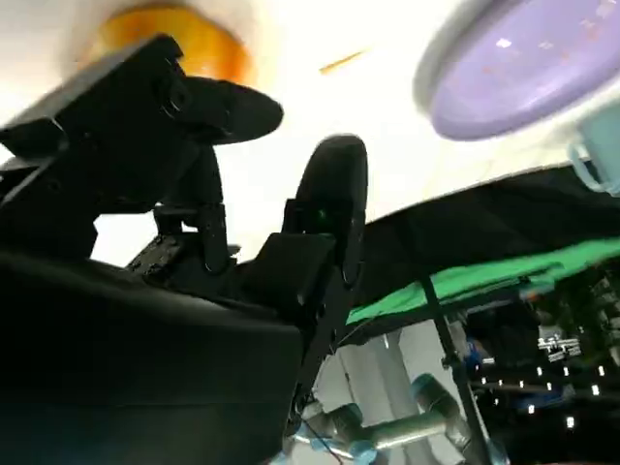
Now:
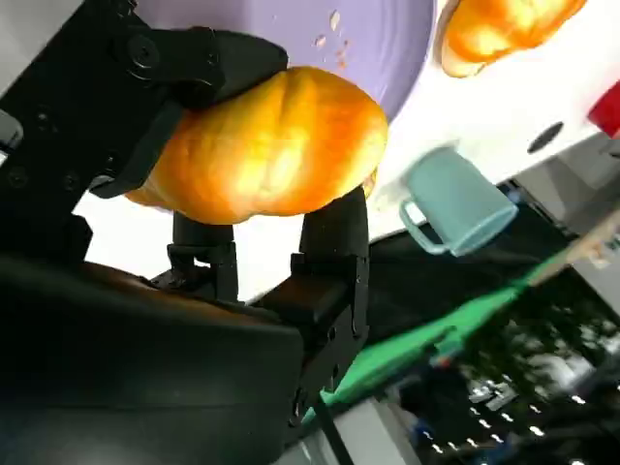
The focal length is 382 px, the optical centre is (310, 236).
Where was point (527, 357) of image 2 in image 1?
[610, 317]
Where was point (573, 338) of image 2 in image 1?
out of view
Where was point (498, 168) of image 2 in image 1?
out of view
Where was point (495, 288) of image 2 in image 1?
[617, 235]
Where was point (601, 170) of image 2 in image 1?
out of view
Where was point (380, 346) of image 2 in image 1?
[493, 264]
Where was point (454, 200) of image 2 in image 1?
out of view
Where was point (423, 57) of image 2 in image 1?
out of view
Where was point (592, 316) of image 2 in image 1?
out of view
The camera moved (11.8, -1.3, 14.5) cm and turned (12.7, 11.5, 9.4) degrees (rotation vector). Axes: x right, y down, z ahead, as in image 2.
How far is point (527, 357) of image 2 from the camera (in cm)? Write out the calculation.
Same point in image 1: (610, 317)
Lens distortion: small
Corrected for the turn = (610, 317) rotated by (-12.7, -11.5, -9.4) degrees = (529, 352)
Parallax in y = 352 − 357 = -5 px, too small to triangulate
Estimated depth ≈ 346.1 cm
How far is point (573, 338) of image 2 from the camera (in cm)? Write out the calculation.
Same point in image 1: out of view, so can't triangulate
Estimated depth ≈ 329.7 cm
